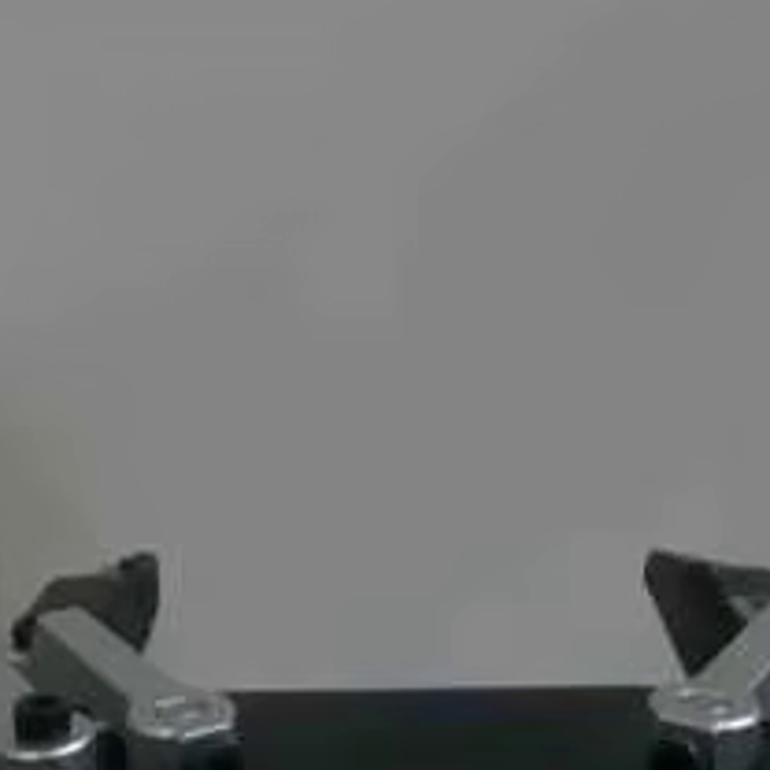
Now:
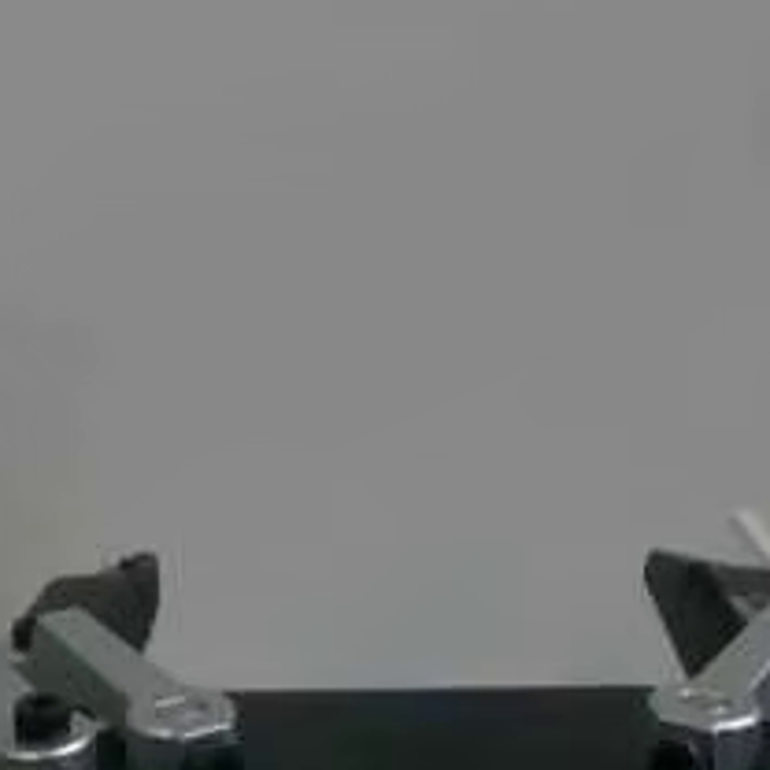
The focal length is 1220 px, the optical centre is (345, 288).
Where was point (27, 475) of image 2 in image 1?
[94, 502]
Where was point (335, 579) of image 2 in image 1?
[397, 610]
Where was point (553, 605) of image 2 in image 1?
[617, 640]
